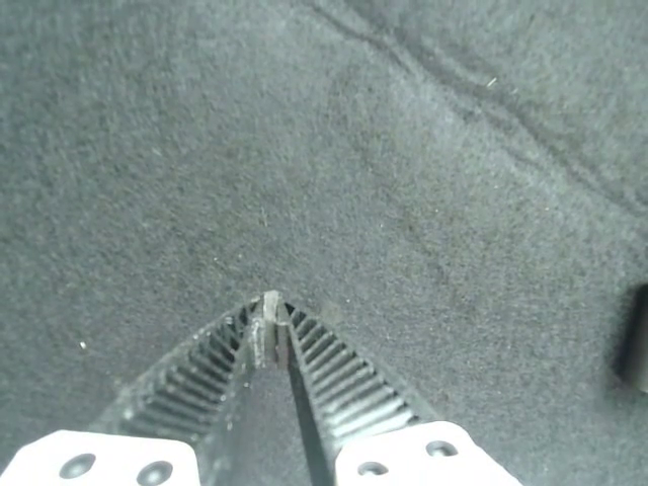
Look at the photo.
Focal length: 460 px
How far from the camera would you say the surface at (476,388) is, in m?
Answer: 0.141
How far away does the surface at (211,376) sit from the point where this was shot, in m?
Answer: 0.093
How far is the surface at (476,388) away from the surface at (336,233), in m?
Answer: 0.064
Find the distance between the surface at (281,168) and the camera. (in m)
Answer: 0.132
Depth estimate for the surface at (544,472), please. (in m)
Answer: 0.145
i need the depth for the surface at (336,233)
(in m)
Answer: 0.135
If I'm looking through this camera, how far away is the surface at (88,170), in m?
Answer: 0.126
